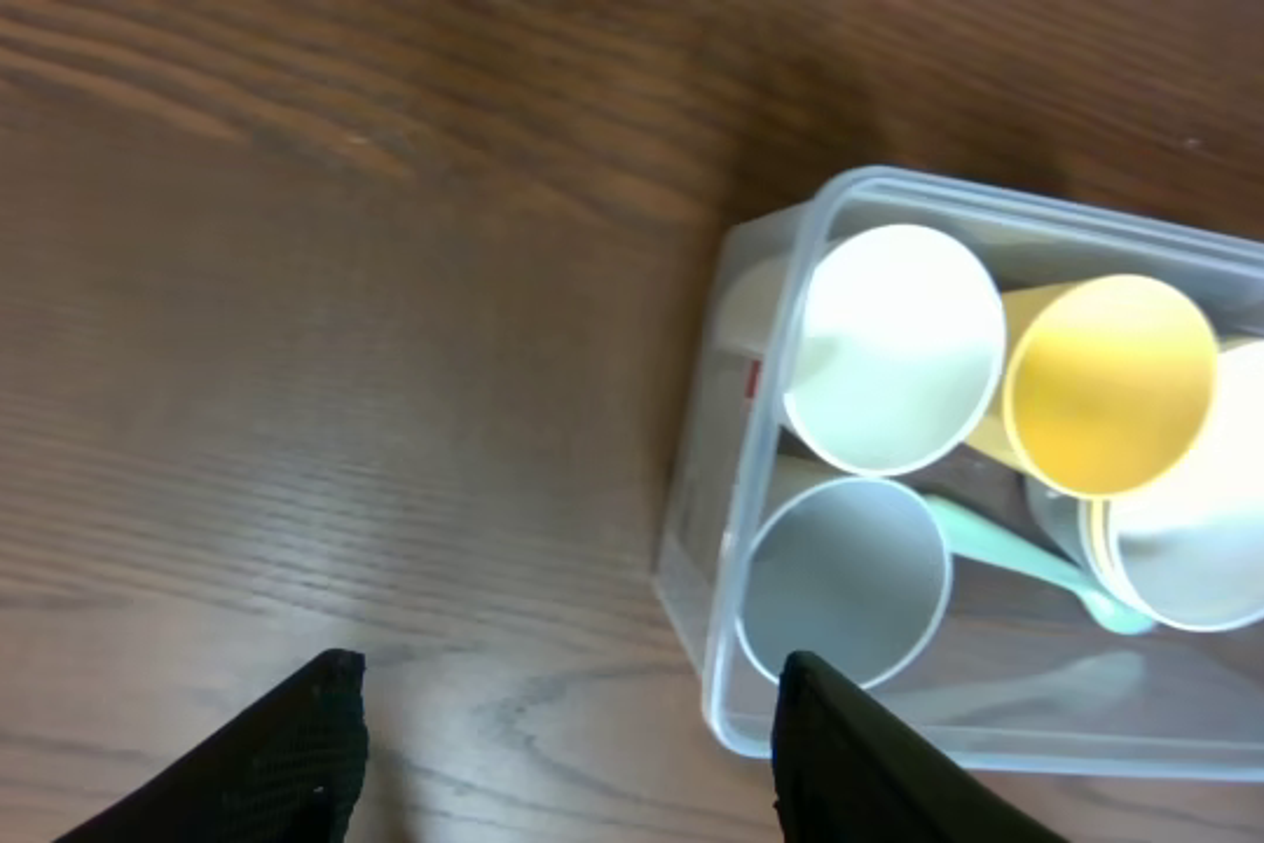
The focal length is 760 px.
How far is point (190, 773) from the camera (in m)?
0.063
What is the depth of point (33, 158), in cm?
26.3
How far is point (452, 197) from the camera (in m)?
0.289
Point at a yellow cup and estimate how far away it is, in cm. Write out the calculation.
Location: (1096, 417)
Edge pixels: (1072, 491), (1125, 275)
Apparent size = sqrt((1125 - 1072)**2 + (491 - 275)**2) = 222 px
Physical size ~ 7.3 cm
Distance from the camera = focal length * physical size / apparent size = 760 * 7.3 / 222 = 25.0 cm
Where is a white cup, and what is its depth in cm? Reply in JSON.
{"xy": [892, 361], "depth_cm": 24.6}
